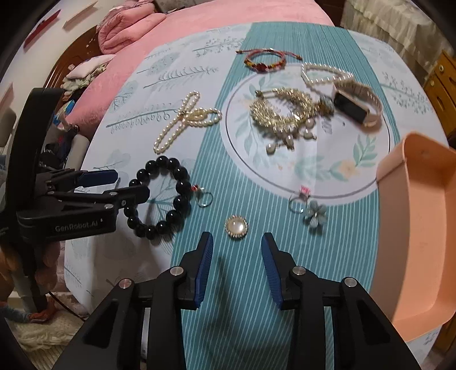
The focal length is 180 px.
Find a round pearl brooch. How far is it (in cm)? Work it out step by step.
Pixel: (236, 224)
Opposite edges: (230, 216), (243, 238)
Apparent size = √((243 - 230)² + (238 - 216)²) = 26 px
True size ≈ 2.1 cm
Distance from the camera = focal length × true size / apparent size = 180 × 2.1 / 26 = 14.5 cm
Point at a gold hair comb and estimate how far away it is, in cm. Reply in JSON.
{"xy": [282, 113], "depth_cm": 16.8}
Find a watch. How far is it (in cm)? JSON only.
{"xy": [353, 108], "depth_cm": 13.5}
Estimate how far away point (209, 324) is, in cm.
12.9
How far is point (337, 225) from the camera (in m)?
0.128
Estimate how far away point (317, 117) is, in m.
0.158
